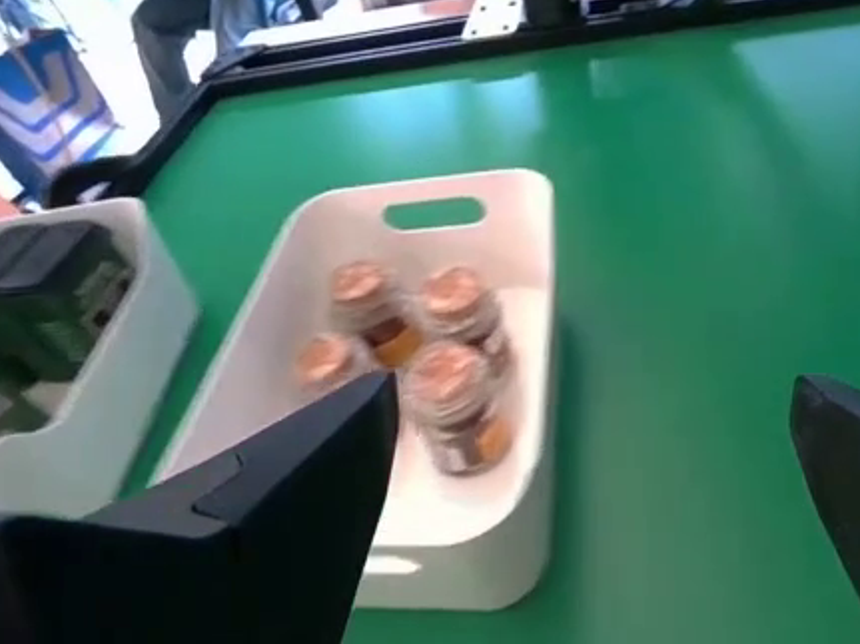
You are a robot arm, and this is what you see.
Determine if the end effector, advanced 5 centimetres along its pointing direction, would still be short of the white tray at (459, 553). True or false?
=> true
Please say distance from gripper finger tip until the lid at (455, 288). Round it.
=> 20 centimetres
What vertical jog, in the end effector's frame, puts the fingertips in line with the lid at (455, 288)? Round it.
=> down by 5 centimetres
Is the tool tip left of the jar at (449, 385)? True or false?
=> false
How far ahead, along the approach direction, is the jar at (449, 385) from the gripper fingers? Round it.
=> 14 centimetres
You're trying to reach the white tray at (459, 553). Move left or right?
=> left
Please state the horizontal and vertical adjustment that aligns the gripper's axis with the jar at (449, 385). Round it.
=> left by 4 centimetres; down by 7 centimetres
